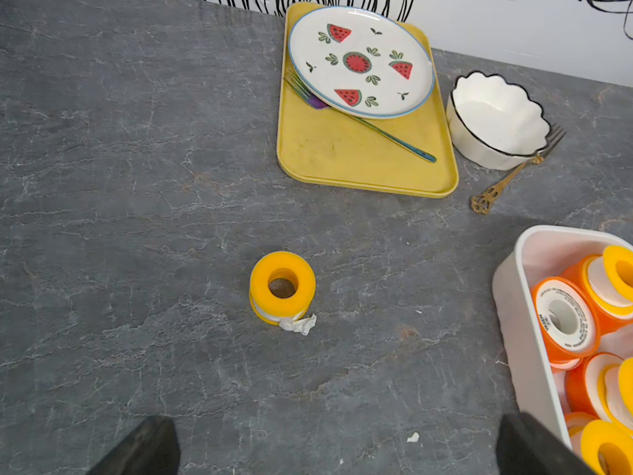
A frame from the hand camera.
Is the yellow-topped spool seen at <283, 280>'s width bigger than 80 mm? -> No
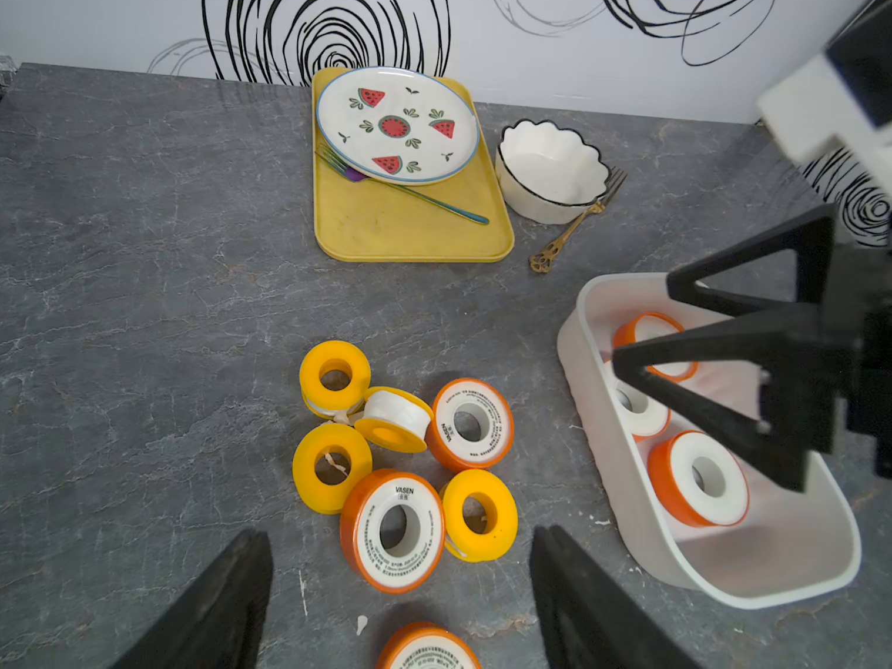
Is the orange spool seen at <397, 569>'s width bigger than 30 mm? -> Yes
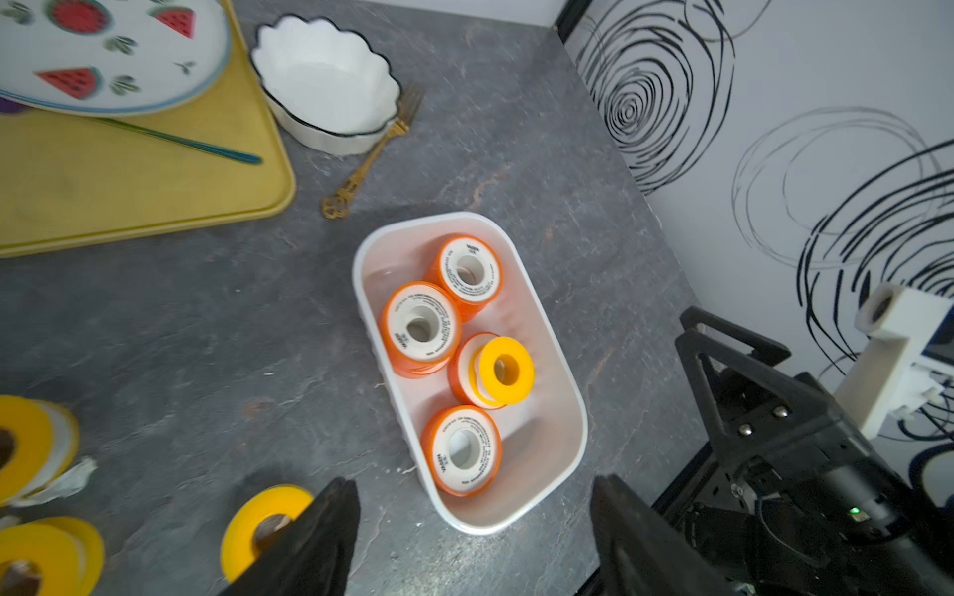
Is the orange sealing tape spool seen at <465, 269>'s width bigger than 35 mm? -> Yes
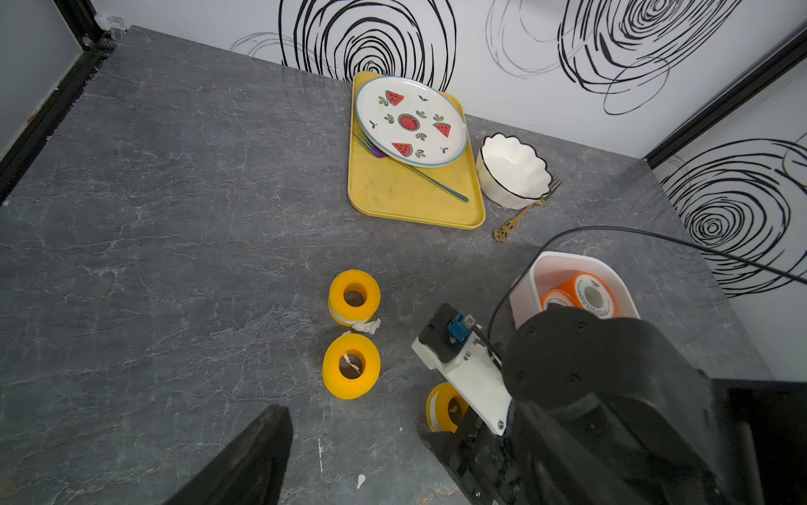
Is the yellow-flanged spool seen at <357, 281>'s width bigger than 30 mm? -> Yes
